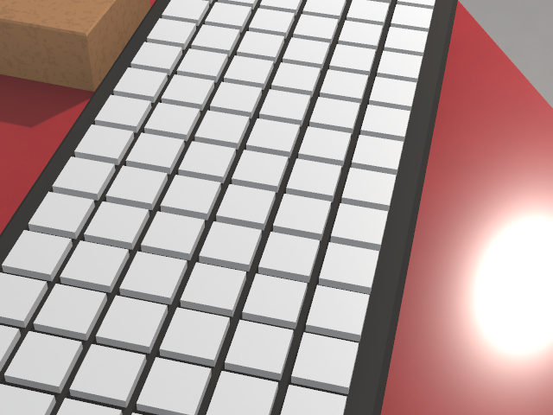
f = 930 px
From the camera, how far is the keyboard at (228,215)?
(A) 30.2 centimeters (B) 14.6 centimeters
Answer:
(A) 30.2 centimeters
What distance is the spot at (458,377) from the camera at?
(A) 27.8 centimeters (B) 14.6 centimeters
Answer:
(A) 27.8 centimeters
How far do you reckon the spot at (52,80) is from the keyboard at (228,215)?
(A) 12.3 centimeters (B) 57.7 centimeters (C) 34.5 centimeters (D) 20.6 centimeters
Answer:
(A) 12.3 centimeters
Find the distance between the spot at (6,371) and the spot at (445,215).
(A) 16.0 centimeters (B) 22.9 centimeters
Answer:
(A) 16.0 centimeters
